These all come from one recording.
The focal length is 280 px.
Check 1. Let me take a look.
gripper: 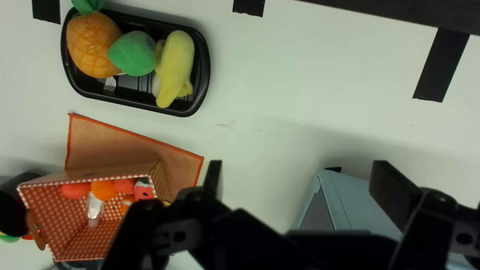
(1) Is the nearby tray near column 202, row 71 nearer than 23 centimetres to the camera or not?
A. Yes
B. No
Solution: B. No
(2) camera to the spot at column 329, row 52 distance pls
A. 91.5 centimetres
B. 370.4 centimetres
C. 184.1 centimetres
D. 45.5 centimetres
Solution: D. 45.5 centimetres
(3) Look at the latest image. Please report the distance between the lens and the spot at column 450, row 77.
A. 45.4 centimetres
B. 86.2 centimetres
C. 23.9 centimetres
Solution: A. 45.4 centimetres
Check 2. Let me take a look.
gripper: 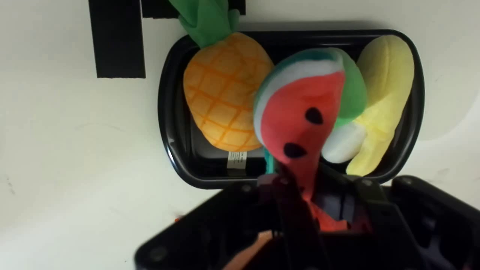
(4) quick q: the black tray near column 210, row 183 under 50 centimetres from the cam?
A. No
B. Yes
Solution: B. Yes
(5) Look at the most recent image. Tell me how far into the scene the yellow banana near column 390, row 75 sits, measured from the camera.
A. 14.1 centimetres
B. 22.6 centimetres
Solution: B. 22.6 centimetres
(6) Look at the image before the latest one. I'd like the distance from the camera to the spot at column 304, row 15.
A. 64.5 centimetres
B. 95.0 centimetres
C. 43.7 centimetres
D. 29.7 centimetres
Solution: C. 43.7 centimetres
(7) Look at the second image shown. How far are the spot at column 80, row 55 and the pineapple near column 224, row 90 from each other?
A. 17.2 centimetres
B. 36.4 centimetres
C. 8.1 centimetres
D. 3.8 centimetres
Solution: A. 17.2 centimetres
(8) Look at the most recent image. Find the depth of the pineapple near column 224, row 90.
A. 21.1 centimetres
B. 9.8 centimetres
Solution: A. 21.1 centimetres
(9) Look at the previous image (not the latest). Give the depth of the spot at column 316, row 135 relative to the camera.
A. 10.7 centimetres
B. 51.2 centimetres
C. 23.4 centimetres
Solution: B. 51.2 centimetres
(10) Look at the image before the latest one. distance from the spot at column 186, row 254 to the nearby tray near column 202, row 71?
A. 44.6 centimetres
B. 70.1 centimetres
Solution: A. 44.6 centimetres
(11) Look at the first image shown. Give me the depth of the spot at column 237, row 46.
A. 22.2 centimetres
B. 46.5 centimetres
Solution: B. 46.5 centimetres
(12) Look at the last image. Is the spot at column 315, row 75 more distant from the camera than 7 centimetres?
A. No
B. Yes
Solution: B. Yes
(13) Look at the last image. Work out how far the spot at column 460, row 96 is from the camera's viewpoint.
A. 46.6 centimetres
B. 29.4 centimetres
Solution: B. 29.4 centimetres
